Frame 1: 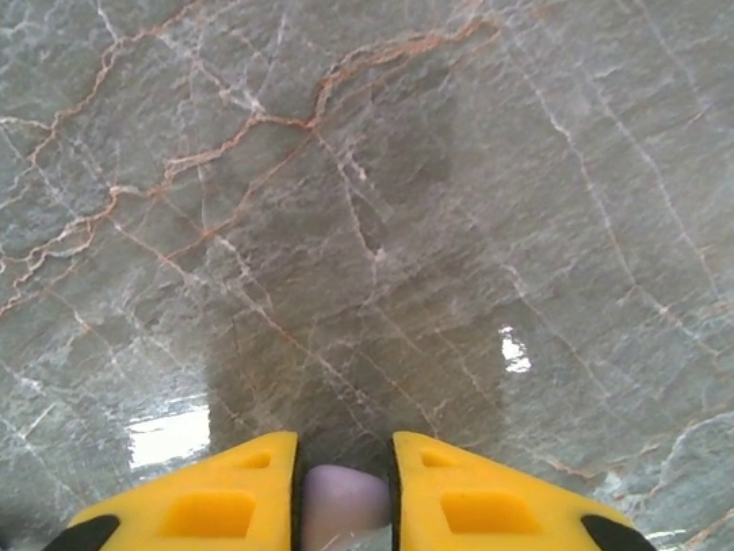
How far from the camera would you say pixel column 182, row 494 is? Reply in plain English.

Relative to the camera, pixel column 182, row 494 sits at a depth of 69 mm.

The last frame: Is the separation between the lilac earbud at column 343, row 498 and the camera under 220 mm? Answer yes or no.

yes

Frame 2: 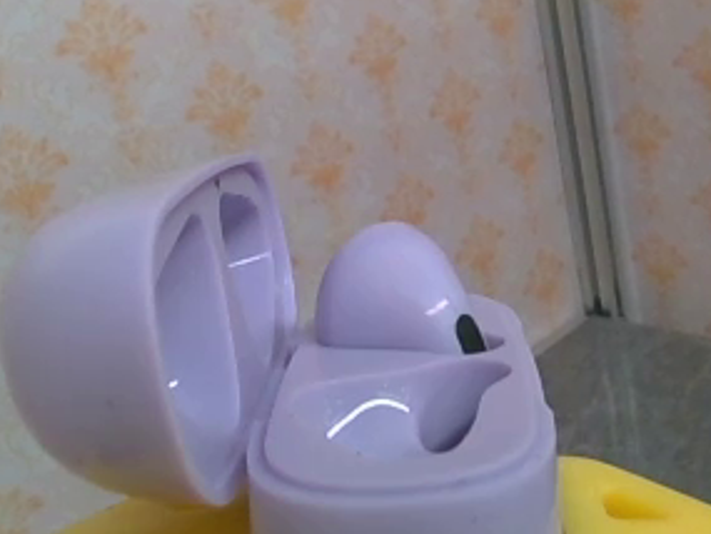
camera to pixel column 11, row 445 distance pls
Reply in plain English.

Looking through the camera, pixel column 11, row 445 is about 585 mm away.

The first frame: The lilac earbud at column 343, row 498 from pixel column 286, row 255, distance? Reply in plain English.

The lilac earbud at column 343, row 498 and pixel column 286, row 255 are 42 mm apart.

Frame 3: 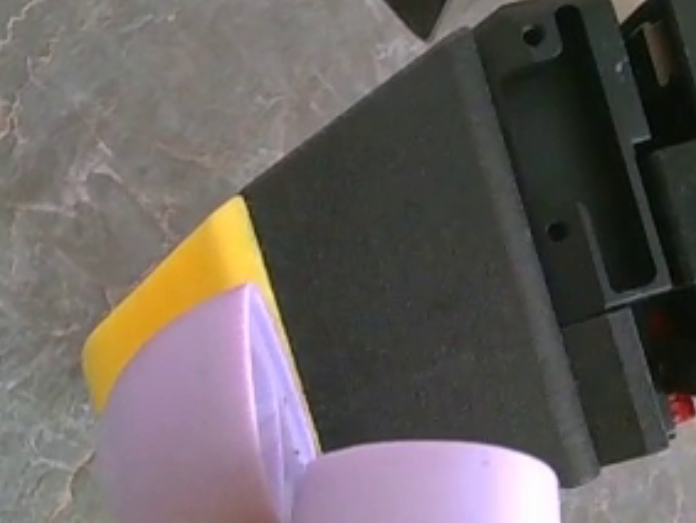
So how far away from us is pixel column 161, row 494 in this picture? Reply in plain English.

The depth at pixel column 161, row 494 is 86 mm.

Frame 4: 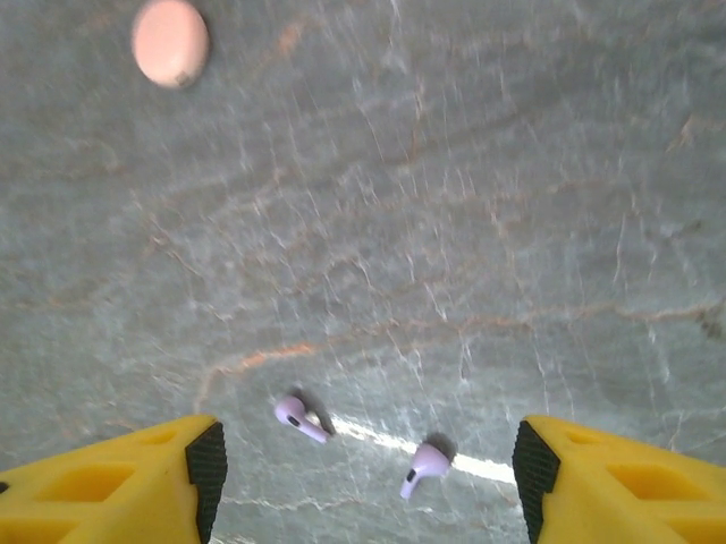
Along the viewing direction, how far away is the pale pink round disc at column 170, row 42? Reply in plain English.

The distance between the lens and the pale pink round disc at column 170, row 42 is 250 mm.

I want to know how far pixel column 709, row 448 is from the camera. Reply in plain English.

The camera sees pixel column 709, row 448 at a depth of 163 mm.

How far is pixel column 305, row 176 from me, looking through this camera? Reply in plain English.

The distance from the camera to pixel column 305, row 176 is 236 mm.

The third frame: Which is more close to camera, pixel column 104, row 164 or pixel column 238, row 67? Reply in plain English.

Of the two, pixel column 104, row 164 and pixel column 238, row 67, the one nearest the camera is pixel column 104, row 164.

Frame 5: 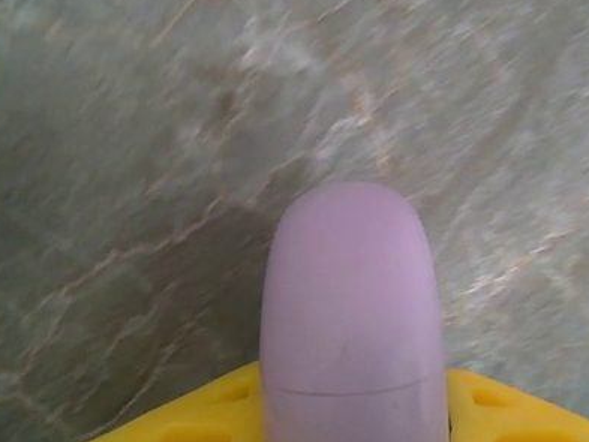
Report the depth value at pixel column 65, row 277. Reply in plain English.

The z-distance from the camera to pixel column 65, row 277 is 90 mm.

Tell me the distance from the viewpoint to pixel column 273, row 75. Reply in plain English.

Pixel column 273, row 75 lies at roughly 104 mm from the camera.

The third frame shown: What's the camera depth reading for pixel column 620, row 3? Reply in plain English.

From the lens, pixel column 620, row 3 is about 163 mm away.

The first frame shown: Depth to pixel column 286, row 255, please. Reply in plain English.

Looking through the camera, pixel column 286, row 255 is about 86 mm away.

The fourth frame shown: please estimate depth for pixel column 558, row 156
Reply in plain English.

The camera sees pixel column 558, row 156 at a depth of 183 mm.

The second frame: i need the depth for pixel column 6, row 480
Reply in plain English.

Pixel column 6, row 480 sits 587 mm from the camera.

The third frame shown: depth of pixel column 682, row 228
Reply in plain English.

The depth at pixel column 682, row 228 is 127 mm.

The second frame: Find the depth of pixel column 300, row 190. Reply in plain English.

From where the picture was taken, pixel column 300, row 190 is about 690 mm away.

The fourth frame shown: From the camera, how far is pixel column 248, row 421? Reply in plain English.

Pixel column 248, row 421 has a depth from the camera of 258 mm.

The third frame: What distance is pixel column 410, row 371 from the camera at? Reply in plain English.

The camera's distance to pixel column 410, row 371 comes out to 120 mm.

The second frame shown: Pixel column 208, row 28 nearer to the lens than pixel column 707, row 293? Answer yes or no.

yes

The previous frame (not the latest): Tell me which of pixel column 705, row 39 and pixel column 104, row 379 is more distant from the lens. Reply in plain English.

Of pixel column 705, row 39 and pixel column 104, row 379, the one farther from the camera is pixel column 104, row 379.

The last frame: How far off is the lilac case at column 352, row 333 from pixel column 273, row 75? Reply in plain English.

Taking depth into account, pixel column 273, row 75 and the lilac case at column 352, row 333 are 59 mm apart.

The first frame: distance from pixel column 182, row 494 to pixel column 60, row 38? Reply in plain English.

Going straight from pixel column 182, row 494 to pixel column 60, row 38 covers 68 mm.

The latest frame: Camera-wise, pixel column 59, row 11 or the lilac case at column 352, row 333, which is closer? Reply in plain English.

Checking pixel column 59, row 11 against the lilac case at column 352, row 333, the one with less depth is the lilac case at column 352, row 333.

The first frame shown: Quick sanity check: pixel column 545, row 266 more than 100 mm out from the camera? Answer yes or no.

no

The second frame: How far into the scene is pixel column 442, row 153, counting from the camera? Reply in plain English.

From the look of it, pixel column 442, row 153 is 787 mm from the camera.

